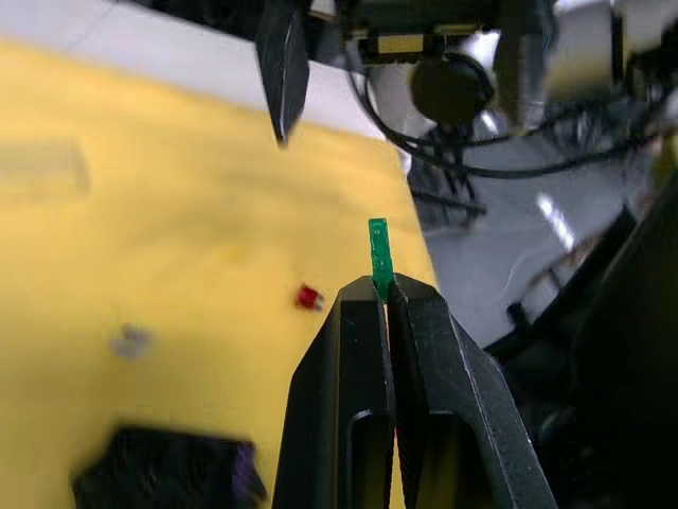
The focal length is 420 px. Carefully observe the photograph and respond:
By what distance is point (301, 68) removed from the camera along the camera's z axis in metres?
0.166

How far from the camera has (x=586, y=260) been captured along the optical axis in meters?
0.589

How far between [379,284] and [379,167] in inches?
15.15

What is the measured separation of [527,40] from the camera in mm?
131

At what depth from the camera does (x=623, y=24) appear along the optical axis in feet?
0.870

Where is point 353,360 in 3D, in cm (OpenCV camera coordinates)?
(0.3, 1.7, 6.5)

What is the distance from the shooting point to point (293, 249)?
0.323 m

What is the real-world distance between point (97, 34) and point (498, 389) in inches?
24.34

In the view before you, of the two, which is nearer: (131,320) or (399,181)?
(131,320)

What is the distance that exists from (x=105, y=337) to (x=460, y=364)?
21.8 cm

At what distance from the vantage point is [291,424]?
0.205 feet

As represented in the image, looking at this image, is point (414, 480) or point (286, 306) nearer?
point (414, 480)

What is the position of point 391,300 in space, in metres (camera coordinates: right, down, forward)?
(0.011, 0.009, 0.085)

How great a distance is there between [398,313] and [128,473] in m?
0.147

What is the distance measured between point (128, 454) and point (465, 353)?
0.524ft

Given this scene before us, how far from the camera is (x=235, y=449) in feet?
0.591

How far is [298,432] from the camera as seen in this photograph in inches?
2.40

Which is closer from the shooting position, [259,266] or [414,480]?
[414,480]

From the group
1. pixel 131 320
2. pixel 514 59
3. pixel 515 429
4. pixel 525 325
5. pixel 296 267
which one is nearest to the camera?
pixel 515 429

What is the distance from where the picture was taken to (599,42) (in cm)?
27.4

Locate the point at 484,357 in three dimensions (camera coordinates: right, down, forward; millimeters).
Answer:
(25, 17, 69)

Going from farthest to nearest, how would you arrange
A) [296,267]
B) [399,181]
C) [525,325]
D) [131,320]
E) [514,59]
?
[525,325], [399,181], [296,267], [131,320], [514,59]

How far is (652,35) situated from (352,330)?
0.311 meters
